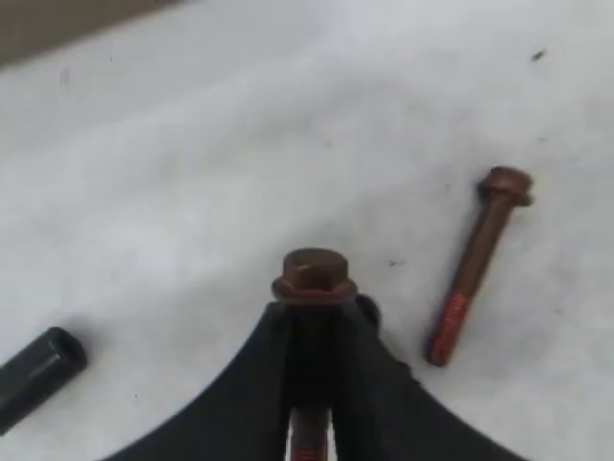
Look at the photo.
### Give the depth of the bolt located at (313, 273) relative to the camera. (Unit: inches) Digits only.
4.1

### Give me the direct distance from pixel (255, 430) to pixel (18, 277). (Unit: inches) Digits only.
5.2

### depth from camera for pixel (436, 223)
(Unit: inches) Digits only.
7.0

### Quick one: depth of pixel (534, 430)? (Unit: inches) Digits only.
7.1

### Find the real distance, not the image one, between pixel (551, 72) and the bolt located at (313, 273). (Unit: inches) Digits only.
5.4

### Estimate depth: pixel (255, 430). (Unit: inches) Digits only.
2.6

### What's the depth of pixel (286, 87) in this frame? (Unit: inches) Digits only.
6.8

